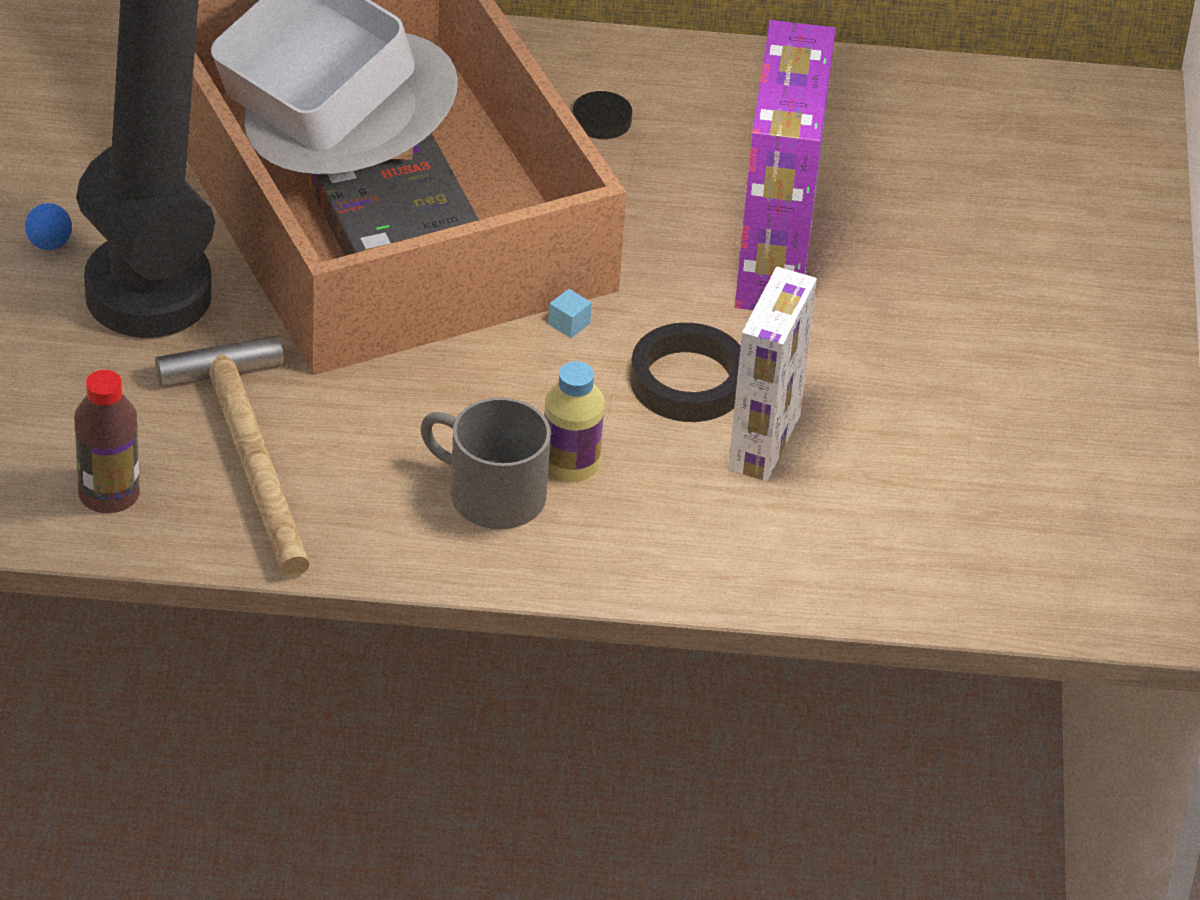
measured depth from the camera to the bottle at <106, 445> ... 3.44 m
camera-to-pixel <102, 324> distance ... 3.65 m
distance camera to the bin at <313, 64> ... 3.79 m
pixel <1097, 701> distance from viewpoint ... 4.27 m
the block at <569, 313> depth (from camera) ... 3.66 m
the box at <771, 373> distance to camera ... 3.47 m
